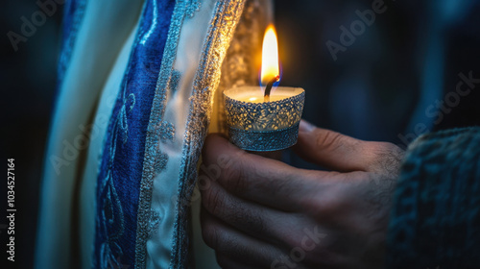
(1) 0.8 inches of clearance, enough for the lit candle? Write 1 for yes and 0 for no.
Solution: 0
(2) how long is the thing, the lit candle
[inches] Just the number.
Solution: 2.6
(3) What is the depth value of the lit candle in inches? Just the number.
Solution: 7.2
